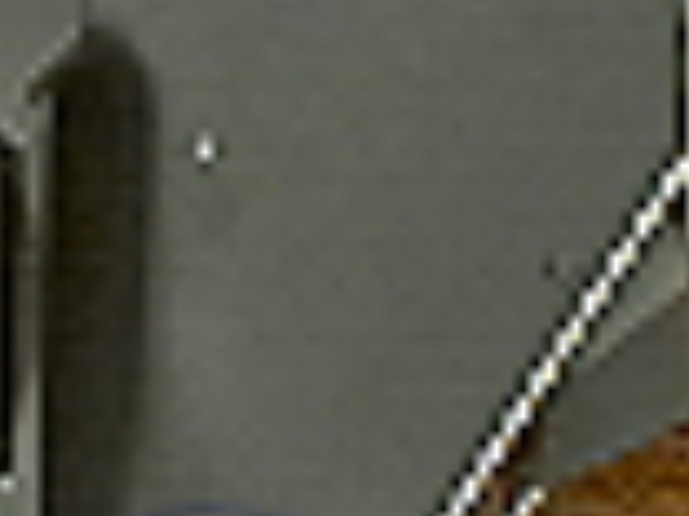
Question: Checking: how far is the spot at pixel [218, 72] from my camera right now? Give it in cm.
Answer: 45.3 centimeters.

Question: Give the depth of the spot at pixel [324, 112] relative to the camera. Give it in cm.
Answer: 44.2 centimeters.

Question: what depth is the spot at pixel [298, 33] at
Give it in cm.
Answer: 45.2 centimeters.

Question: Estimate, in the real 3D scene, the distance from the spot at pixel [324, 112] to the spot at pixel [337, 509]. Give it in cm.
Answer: 14.4 centimeters.

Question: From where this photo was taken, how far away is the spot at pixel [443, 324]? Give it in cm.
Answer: 41.4 centimeters.

